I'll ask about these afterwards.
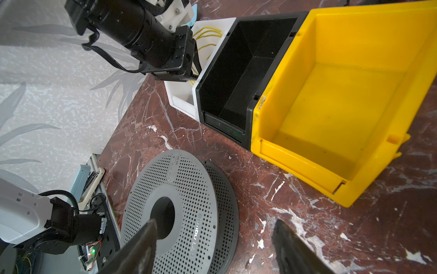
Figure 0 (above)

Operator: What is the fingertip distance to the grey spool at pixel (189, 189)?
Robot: 13.3 centimeters.
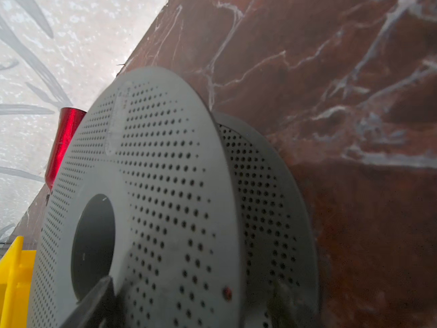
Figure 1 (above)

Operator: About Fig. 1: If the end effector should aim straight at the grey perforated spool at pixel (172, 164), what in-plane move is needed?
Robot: Move the gripper 0.6 centimeters to the left and 4.4 centimeters up.
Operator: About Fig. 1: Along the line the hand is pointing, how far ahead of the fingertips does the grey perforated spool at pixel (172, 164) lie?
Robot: Looks like 1.9 centimeters.
